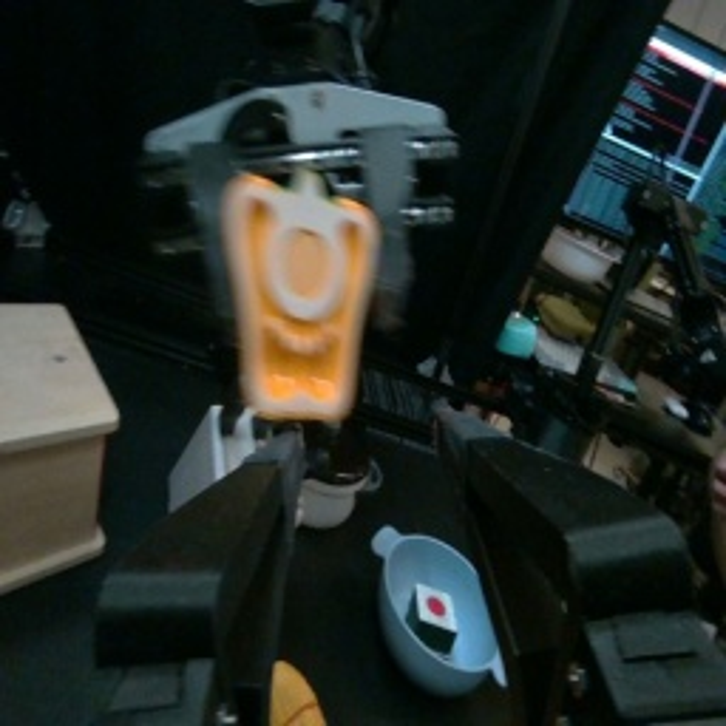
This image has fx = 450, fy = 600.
Input: What is the depth value of the surface at column 440, row 279, in mm? Answer in JSON.
Output: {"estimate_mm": 835}
Input: Work out how far the surface at column 123, row 650 is from the surface at column 219, row 438. (in mm) Answer in JSON.
Output: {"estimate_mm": 263}
Input: am i right that the surface at column 123, row 650 is further from camera than the surface at column 219, row 438
Answer in JSON.
Output: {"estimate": false}
Input: Can you tell how far the surface at column 625, row 613 is from the camera, in mm? Answer in JSON.
Output: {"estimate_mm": 72}
